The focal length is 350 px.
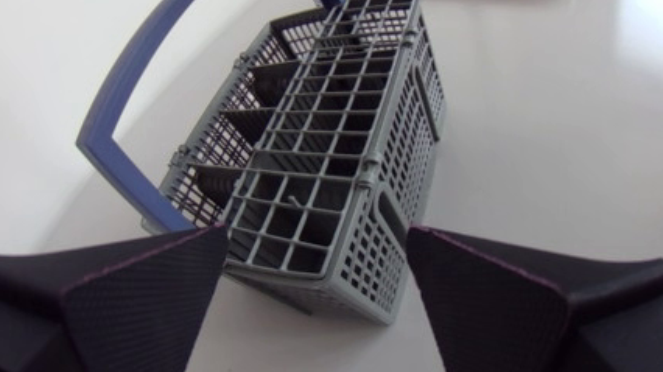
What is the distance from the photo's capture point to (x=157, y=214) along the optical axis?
142 millimetres

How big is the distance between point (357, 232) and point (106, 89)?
128 millimetres

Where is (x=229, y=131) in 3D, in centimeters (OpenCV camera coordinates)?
(-8.1, -4.3, 27.1)

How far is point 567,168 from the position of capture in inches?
9.18

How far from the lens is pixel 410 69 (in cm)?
21.2

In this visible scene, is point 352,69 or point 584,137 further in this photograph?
point 584,137

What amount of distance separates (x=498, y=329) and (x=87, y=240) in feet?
1.867

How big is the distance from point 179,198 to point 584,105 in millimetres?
343

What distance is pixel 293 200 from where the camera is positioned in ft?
0.561

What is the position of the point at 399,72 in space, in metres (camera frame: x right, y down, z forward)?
(0.040, -0.065, 0.193)

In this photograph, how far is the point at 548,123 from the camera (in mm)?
260

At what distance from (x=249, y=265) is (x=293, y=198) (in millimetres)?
39

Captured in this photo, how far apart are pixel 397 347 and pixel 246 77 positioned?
0.243 metres

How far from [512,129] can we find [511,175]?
0.151 ft

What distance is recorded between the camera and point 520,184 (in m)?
0.247

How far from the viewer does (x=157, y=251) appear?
0.067 metres

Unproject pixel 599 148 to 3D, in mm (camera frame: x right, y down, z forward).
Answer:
(219, -23, 226)

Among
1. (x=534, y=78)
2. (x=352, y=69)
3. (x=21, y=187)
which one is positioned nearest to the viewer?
(x=352, y=69)

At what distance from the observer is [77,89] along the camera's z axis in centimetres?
50.0

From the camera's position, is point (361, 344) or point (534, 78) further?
point (534, 78)

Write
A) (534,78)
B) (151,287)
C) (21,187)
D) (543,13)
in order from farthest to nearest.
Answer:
(21,187)
(543,13)
(534,78)
(151,287)

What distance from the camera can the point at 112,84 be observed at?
119mm

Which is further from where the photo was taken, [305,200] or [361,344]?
[361,344]
